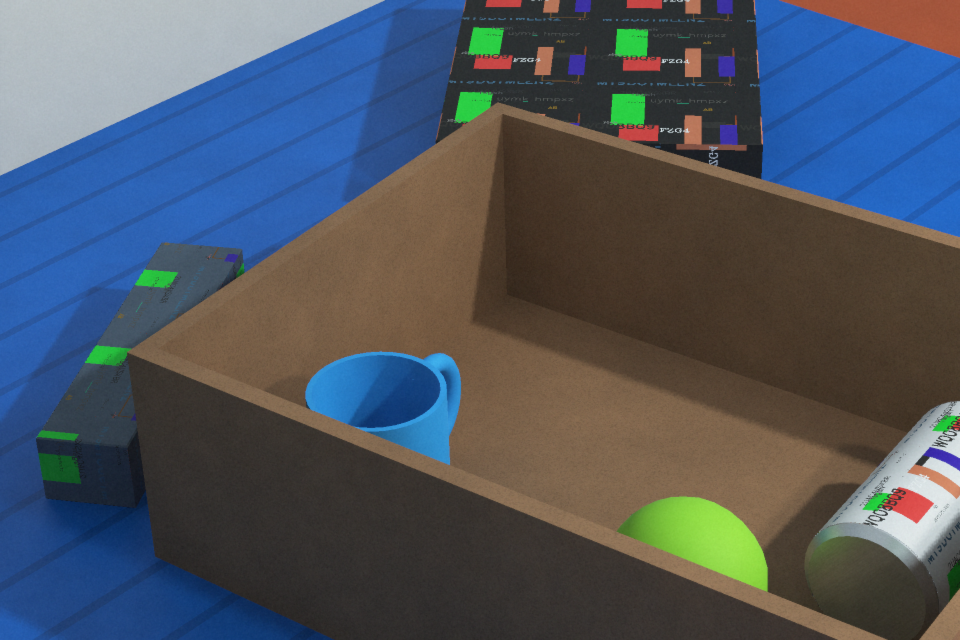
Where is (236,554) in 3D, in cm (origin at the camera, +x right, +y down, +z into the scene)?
(-11.5, 11.1, 102.0)

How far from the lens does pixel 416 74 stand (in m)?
1.506

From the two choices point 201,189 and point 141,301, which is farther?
point 201,189

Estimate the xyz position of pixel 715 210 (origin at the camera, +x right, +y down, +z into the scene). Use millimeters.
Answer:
(123, -57, 1133)

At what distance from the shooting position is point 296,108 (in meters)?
1.467

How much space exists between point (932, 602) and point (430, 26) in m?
0.745

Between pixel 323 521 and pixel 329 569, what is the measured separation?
27 millimetres

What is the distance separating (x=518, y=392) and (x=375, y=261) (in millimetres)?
110

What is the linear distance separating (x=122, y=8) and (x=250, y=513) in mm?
535

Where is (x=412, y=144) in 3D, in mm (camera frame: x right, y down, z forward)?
(-44, -115, 1419)

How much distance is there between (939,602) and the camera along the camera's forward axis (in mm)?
953

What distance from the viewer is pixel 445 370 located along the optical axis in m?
1.078

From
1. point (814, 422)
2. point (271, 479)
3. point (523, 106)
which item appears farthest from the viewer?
point (523, 106)

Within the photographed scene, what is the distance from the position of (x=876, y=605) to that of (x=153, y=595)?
341 millimetres

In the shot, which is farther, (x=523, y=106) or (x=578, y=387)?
(x=523, y=106)

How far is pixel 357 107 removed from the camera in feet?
4.810

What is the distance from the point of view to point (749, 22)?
1.431 m

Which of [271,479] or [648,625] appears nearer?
[648,625]

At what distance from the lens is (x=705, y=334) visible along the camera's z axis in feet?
3.860

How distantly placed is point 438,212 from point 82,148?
1.180 feet

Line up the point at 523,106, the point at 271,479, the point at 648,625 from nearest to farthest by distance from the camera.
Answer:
the point at 648,625
the point at 271,479
the point at 523,106

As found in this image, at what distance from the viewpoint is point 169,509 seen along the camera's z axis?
3.397 ft

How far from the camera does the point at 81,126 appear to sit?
56.51 inches
